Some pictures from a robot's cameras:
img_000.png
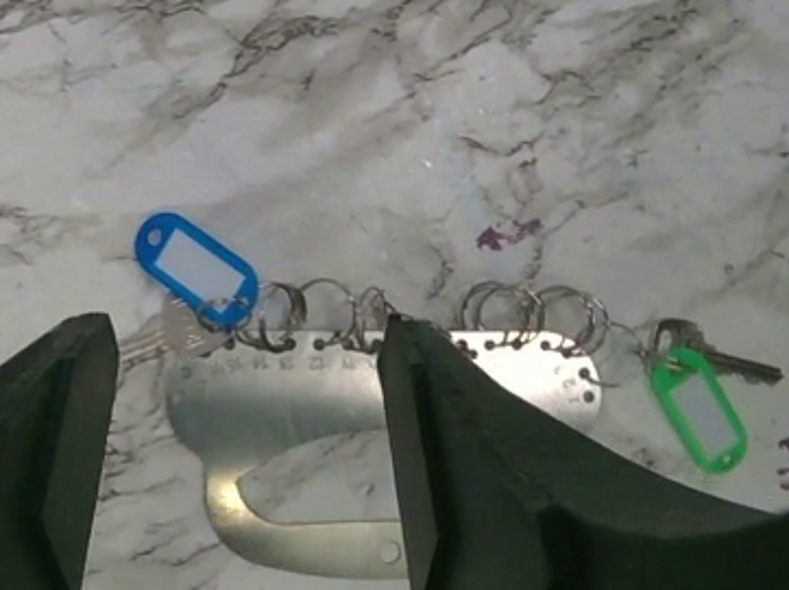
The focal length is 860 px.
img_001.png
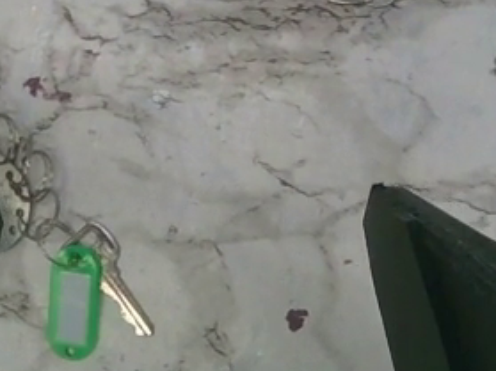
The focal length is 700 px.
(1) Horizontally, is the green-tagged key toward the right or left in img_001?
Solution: Left.
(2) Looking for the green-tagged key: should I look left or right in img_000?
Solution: Right.
